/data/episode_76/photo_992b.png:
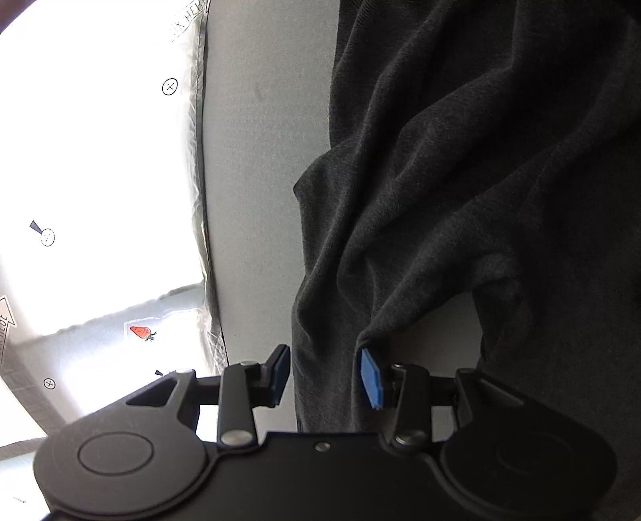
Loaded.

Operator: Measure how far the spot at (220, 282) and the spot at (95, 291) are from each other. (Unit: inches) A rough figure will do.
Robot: approx. 7 inches
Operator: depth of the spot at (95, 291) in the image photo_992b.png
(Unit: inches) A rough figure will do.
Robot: approx. 12 inches
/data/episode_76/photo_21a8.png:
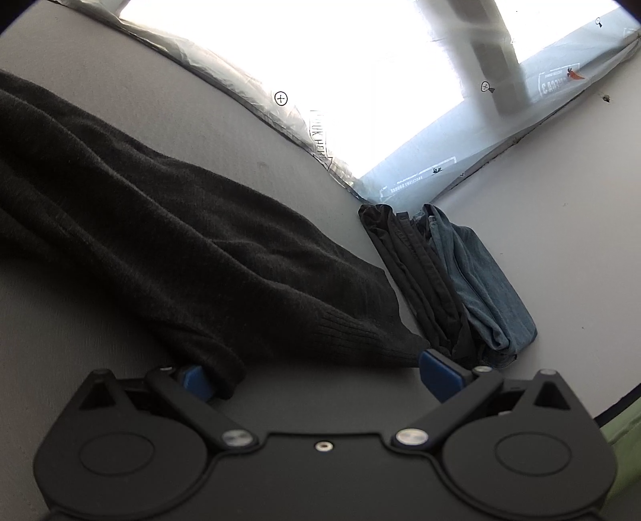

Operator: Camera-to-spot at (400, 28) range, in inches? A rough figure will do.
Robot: approx. 15 inches
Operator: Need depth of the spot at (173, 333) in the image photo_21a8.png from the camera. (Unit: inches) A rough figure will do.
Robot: approx. 4 inches
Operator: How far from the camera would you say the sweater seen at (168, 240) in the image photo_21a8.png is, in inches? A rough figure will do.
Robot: approx. 4 inches
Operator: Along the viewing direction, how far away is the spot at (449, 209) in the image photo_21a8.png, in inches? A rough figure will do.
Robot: approx. 31 inches
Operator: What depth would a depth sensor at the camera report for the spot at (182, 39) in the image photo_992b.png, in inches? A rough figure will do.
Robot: approx. 10 inches
